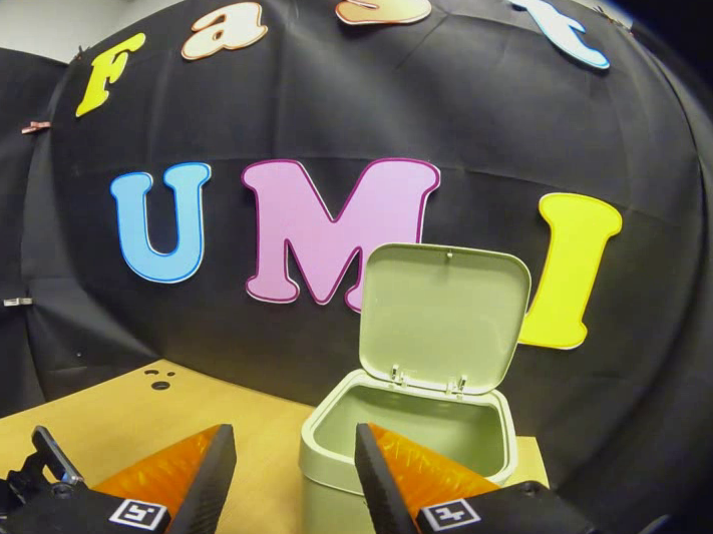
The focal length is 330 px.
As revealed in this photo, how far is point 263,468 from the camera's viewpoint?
424 millimetres

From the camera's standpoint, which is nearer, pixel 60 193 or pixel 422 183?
pixel 422 183

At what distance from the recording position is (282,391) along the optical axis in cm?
66.2

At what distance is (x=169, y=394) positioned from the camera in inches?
23.78

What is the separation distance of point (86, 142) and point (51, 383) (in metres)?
0.82

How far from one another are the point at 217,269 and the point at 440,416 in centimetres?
50.0

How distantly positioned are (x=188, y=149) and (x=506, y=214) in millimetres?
593

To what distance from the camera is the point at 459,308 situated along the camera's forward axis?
0.33 meters

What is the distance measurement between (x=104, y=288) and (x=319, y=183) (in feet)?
2.18

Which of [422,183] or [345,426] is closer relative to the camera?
[345,426]

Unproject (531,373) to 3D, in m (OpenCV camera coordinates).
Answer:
(0.331, 0.205, 0.500)

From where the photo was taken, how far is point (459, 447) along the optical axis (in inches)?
13.99

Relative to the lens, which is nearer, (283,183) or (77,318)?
(283,183)

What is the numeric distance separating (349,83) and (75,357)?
3.479 feet

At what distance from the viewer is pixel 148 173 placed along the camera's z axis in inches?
22.43

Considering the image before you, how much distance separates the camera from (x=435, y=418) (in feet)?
1.21

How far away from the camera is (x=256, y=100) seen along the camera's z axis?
1.647 feet

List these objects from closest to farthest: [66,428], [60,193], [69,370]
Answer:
[66,428] < [60,193] < [69,370]

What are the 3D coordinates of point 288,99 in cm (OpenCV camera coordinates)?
(-10.3, -33.8, 49.1)

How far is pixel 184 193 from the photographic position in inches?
22.01

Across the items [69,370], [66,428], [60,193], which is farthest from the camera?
[69,370]

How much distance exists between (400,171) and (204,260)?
423 mm

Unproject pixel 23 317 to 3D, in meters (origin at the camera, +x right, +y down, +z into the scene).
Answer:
(-0.938, 0.137, 0.538)
